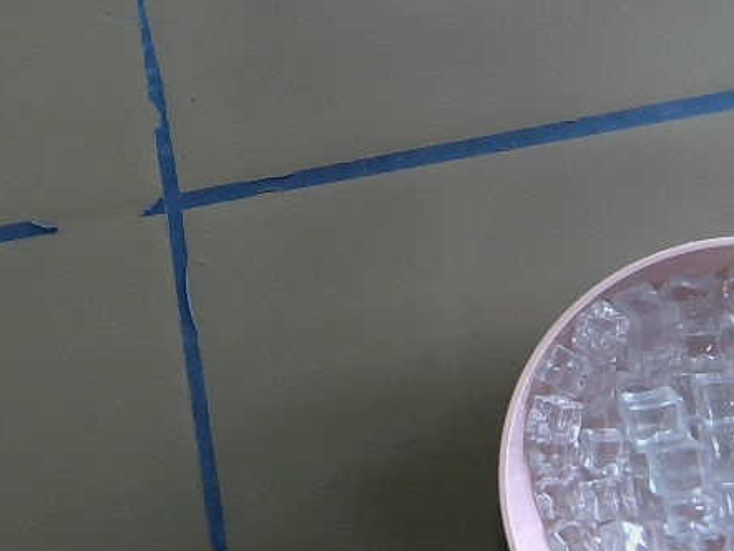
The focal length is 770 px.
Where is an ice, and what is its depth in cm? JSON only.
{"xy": [655, 414], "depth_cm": 35.2}
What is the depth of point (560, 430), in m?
0.362
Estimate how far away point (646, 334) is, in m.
0.353
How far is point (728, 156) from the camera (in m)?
0.403
